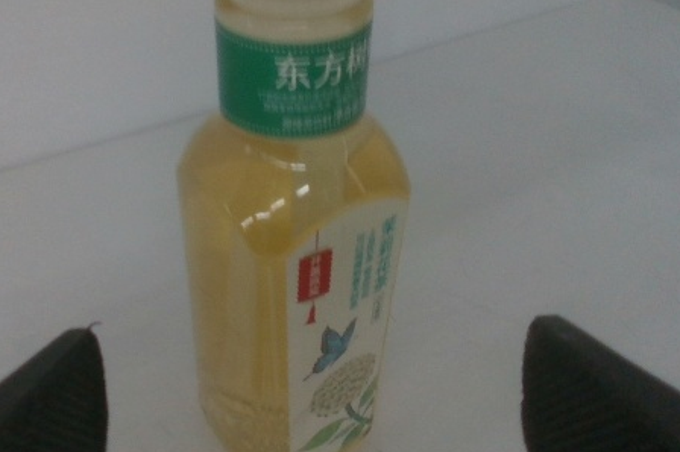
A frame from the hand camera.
How far do the arm's fingertips sit from the tea bottle at (296,275)? Round it. ~7 cm.
